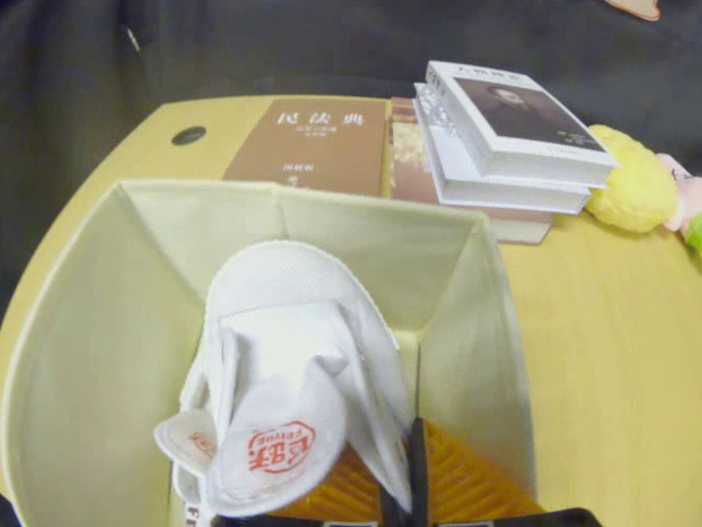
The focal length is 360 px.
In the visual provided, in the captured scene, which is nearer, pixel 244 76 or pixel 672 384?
pixel 672 384

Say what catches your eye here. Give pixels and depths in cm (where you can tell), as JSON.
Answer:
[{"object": "white shoe", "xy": [293, 363]}, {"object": "table", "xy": [653, 374], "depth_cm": 26.2}, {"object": "box", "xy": [77, 341]}, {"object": "plush toy", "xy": [666, 195], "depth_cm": 32.3}]

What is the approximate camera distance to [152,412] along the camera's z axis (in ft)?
0.669

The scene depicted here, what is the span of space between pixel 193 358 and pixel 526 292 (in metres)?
0.323

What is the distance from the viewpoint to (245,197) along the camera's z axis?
17.1 cm

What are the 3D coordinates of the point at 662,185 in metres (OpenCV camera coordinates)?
(0.394, -0.131, 0.322)

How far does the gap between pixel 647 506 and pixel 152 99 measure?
1.195m

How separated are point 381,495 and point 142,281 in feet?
0.653

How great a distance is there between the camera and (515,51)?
556 mm

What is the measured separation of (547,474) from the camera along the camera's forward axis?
0.213 meters

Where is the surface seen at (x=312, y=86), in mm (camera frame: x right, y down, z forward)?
(-101, -449, 701)

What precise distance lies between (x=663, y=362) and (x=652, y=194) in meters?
0.241

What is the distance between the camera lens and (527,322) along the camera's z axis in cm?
30.8

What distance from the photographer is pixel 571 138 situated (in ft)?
1.082

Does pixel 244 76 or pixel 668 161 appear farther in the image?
pixel 244 76

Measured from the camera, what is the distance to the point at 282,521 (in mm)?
64

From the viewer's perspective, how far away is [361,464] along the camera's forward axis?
98 mm

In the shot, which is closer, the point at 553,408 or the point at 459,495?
the point at 459,495
